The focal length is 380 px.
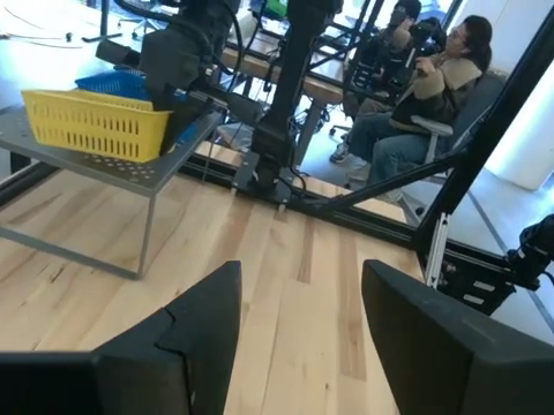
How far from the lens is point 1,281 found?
45.0 centimetres

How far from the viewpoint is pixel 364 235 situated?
0.804m

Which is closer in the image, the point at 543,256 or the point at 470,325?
the point at 470,325

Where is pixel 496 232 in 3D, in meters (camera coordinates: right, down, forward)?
(1.778, 0.201, 3.022)

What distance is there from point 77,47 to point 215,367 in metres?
4.689

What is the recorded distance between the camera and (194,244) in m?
0.615

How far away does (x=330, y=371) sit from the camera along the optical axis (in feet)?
1.604

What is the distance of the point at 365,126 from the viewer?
2.664 m

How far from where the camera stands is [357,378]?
493 millimetres

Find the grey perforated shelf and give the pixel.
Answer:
(132, 167)

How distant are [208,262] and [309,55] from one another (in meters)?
0.386

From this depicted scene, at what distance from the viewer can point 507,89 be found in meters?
0.625

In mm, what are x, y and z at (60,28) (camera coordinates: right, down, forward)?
(-2318, -1922, 3951)

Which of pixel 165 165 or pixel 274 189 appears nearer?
pixel 165 165

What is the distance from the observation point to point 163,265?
1.827ft

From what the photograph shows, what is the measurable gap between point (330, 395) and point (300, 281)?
0.197m

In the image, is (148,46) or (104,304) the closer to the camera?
(148,46)
